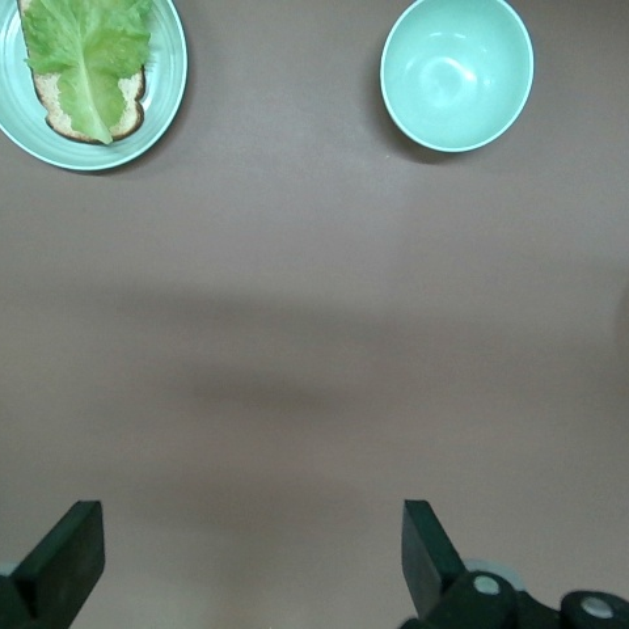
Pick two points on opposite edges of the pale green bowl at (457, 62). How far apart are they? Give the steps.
Real span ≈ 13.2 cm
Edge pixels: (380, 76), (532, 76)
Span in pixels = 532 - 380 = 152 px
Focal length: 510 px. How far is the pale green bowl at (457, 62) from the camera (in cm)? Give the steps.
Depth = focal length · real span / span in pixels = 510 · 13.2 / 152 = 44.3 cm
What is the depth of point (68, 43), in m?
0.45
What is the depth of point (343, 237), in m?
0.52
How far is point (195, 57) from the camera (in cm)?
48.0
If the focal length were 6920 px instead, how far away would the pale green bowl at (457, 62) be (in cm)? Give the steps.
Depth = focal length · real span / span in pixels = 6920 · 13.2 / 152 = 600.9 cm
